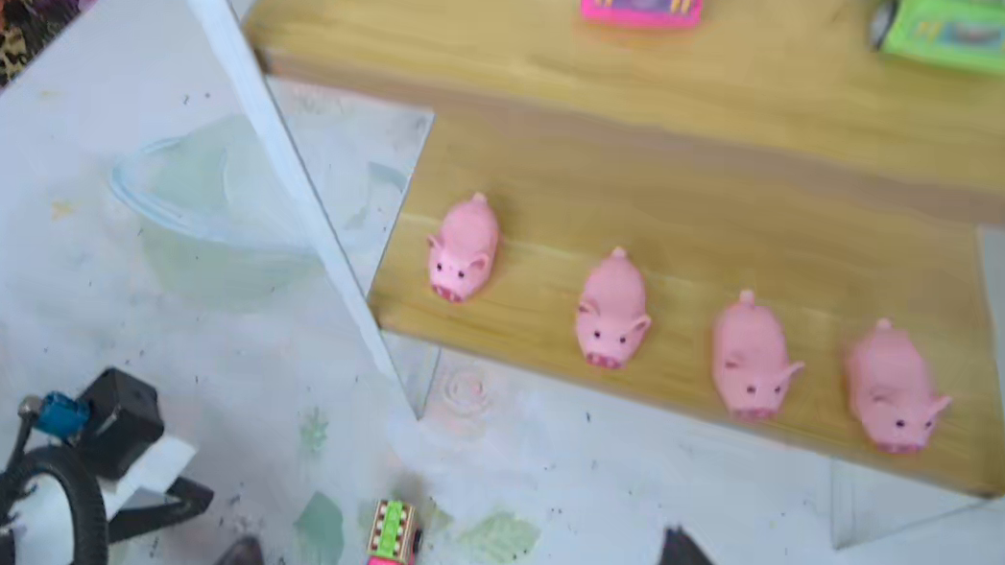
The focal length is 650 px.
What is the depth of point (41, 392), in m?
0.478
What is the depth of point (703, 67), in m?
0.163
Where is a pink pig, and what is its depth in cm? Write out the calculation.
Location: (897, 405)
Edge pixels: (856, 415), (927, 366)
Size in the image = √((927 - 856)² + (415 - 366)²) = 86 px
True size ≈ 3.4 cm
Depth = focal length × true size / size in the image = 650 × 3.4 / 86 = 25.7 cm
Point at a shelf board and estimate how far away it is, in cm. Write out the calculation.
Location: (718, 229)
Edge pixels: (404, 206), (995, 367)
Size in the image = √((995 - 404)² + (367 - 206)²) = 613 px
True size ≈ 28.7 cm
Depth = focal length × true size / size in the image = 650 × 28.7 / 613 = 30.4 cm
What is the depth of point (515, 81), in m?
0.163
